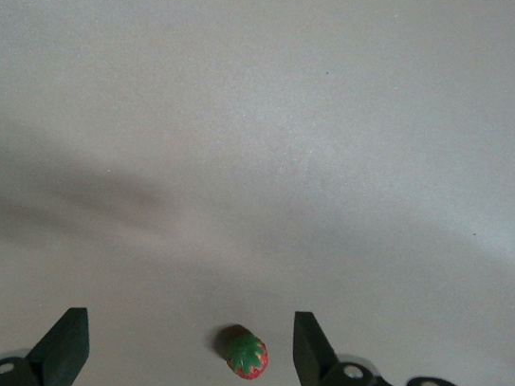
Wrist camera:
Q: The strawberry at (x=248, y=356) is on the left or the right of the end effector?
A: right
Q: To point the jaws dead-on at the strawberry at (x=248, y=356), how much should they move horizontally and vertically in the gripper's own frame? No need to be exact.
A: 3 cm right, then 6 cm down
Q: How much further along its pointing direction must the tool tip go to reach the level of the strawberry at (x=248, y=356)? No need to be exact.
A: 9 cm
